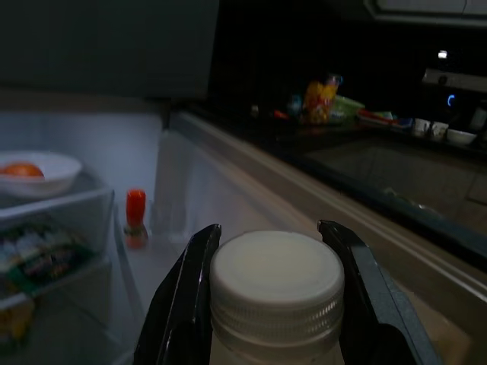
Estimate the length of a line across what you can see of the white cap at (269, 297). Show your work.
Real size ≈ 3.1 cm
Opposite edges: (211, 297), (342, 297)
Size in the image = 342 - 211 = 131 px
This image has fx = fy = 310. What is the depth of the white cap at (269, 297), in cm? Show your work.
Depth = focal length · real size / size in the image = 310 · 3.1 / 131 = 7.3 cm
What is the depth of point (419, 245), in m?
0.267
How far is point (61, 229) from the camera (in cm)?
70.6
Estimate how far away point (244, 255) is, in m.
0.082
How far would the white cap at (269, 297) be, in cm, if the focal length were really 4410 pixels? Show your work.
Depth = focal length · real size / size in the image = 4410 · 3.1 / 131 = 104.4 cm
